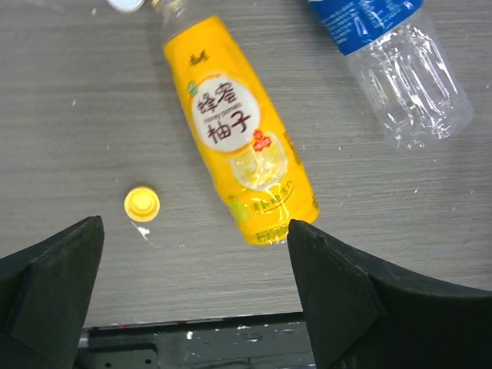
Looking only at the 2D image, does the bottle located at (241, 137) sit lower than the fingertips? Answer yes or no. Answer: No.
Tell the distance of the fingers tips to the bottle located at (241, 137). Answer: It's 10.7 cm.
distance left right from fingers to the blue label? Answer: It comes to 11.4 cm right.
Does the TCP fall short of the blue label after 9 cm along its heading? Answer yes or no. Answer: yes
